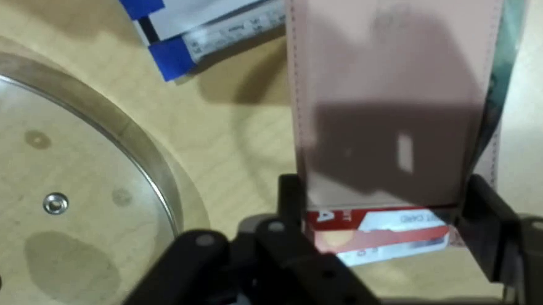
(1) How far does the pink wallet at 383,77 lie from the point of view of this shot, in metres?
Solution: 0.138
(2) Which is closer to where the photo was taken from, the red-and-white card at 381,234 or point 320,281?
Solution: point 320,281
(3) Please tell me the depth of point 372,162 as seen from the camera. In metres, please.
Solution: 0.149
